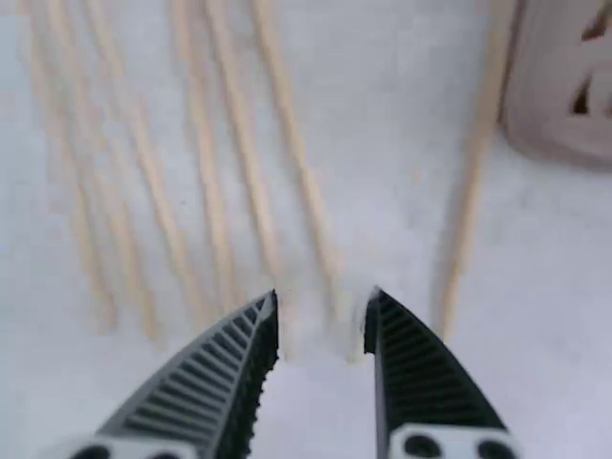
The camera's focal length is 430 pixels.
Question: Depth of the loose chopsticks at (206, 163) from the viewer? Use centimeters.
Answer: About 14.2 centimeters

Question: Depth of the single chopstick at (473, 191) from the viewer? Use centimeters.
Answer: About 14.0 centimeters

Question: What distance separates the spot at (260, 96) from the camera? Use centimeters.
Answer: About 13.7 centimeters

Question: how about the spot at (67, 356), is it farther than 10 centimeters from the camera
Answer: Yes

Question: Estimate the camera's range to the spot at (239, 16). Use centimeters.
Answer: About 13.2 centimeters

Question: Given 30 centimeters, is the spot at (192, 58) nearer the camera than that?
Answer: Yes

